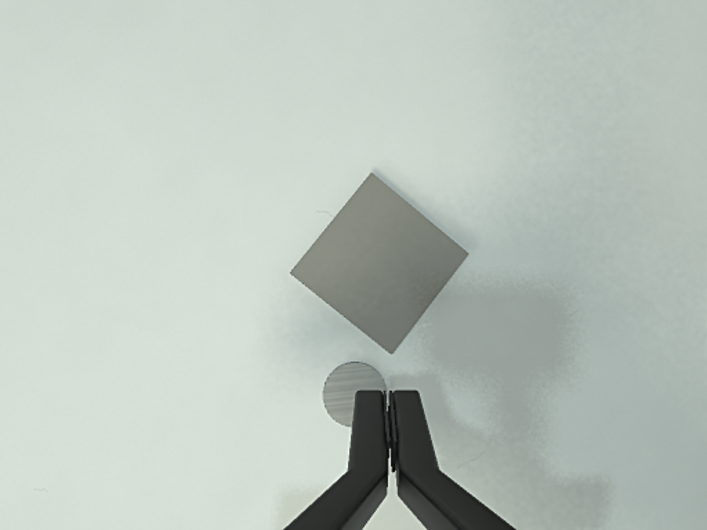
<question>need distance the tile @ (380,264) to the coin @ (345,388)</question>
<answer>45 millimetres</answer>
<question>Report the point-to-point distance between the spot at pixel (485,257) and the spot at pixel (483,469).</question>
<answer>78 millimetres</answer>
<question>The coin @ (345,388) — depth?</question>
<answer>200 millimetres</answer>
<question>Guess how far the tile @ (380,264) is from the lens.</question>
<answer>201 millimetres</answer>
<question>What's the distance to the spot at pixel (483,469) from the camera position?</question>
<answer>207 millimetres</answer>
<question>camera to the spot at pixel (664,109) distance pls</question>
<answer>226 millimetres</answer>
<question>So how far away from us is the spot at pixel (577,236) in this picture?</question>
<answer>218 millimetres</answer>
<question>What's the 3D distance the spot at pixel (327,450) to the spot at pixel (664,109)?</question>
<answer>186 millimetres</answer>
